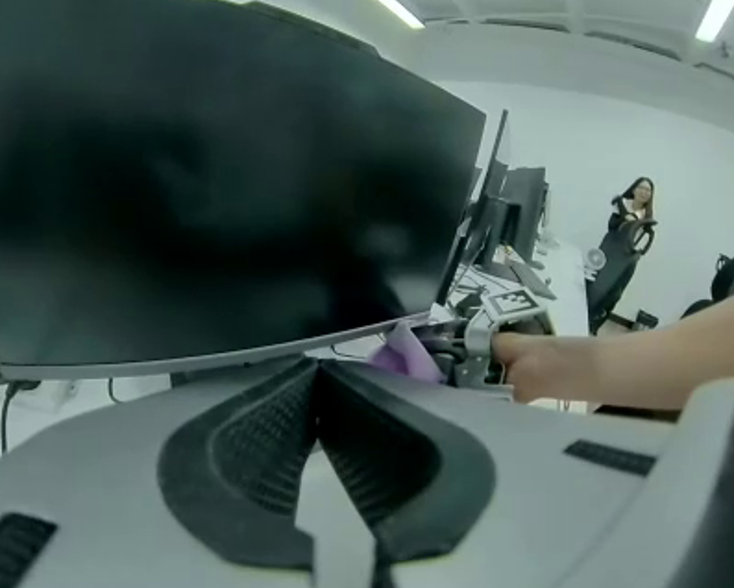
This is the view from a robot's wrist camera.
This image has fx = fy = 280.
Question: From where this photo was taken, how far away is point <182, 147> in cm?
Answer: 14.9 cm

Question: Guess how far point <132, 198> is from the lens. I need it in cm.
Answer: 14.5 cm

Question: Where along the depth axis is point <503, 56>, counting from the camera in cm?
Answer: 293.9 cm

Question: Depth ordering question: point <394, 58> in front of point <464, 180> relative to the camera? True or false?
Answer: false

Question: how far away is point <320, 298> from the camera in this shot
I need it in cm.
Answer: 30.7 cm

